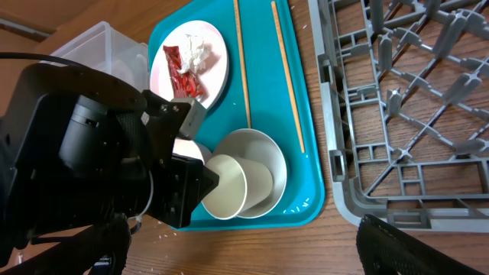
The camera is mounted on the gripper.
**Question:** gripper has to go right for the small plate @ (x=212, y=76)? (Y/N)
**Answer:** N

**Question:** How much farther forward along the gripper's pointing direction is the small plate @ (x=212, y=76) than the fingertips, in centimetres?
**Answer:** 36.4 cm

